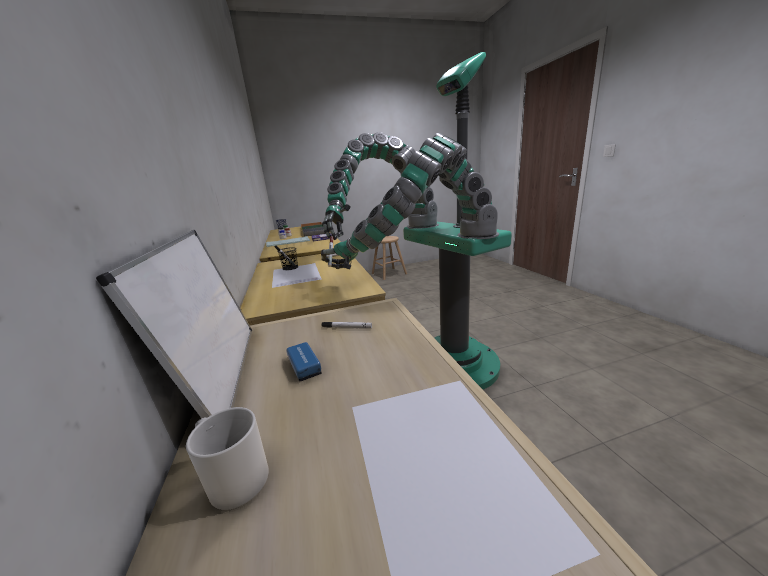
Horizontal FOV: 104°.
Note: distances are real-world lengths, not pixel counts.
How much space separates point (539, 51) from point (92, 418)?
12.673 ft

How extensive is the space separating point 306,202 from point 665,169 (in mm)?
3174

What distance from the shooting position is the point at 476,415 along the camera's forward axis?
1.625 ft

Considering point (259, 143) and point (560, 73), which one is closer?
point (560, 73)

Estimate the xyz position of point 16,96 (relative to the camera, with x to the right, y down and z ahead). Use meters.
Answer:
(-0.370, -0.193, 0.304)

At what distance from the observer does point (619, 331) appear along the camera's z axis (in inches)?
83.48

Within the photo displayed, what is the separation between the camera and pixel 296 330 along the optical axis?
833 millimetres

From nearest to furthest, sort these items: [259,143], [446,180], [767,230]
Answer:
[446,180]
[767,230]
[259,143]

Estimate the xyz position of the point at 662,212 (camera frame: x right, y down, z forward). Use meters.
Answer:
(1.941, -0.526, 2.108)

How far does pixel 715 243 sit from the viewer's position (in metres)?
1.868

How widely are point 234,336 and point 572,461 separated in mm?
1377

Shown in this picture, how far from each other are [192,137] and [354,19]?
3.206 meters

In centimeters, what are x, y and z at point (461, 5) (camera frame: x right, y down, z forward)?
(78.6, -286.4, 306.7)

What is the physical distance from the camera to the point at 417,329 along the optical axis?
785 millimetres

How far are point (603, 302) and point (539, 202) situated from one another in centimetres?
119.2

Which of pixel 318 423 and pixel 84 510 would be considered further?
pixel 318 423

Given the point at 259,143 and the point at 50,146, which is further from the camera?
the point at 259,143

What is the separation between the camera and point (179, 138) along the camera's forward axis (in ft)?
2.534

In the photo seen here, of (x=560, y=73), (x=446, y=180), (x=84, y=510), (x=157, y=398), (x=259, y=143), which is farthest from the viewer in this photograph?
(x=259, y=143)

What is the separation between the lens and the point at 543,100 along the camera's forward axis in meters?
2.882

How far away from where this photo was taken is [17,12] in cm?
32.5

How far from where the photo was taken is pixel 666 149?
2.024 metres

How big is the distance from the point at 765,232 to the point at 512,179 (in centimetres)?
212.2
